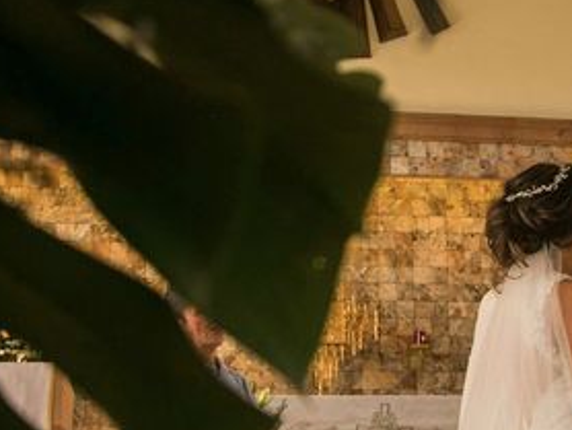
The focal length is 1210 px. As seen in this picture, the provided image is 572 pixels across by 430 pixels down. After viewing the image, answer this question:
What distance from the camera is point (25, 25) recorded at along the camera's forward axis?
223 millimetres

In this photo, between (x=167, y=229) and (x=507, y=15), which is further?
(x=507, y=15)

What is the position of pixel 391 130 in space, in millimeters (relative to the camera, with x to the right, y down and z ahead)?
(19, -15, 217)

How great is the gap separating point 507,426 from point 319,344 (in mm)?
3041

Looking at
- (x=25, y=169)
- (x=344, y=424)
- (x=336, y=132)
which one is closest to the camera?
(x=336, y=132)

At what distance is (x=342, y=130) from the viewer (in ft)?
0.70

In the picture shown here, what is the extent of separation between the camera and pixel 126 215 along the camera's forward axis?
0.22 metres

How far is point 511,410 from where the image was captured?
10.3ft

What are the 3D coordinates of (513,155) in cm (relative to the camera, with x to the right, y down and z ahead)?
(197, -52, 1044)

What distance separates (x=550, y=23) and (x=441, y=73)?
0.99m

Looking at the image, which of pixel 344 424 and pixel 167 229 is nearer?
pixel 167 229

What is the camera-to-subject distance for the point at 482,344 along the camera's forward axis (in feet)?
10.9

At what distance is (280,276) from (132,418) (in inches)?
2.0

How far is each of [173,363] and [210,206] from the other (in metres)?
0.04

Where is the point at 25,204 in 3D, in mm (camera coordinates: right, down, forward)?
(-64, -2, 310)

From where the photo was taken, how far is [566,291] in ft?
10.1

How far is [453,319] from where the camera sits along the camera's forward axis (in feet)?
33.6

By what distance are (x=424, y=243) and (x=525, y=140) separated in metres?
1.27

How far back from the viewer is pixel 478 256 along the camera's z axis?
34.2 ft

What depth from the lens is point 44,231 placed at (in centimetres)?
27

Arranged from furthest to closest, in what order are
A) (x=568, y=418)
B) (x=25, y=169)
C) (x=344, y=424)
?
(x=344, y=424) → (x=568, y=418) → (x=25, y=169)

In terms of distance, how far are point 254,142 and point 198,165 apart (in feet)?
0.04

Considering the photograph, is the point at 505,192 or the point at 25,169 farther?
the point at 505,192
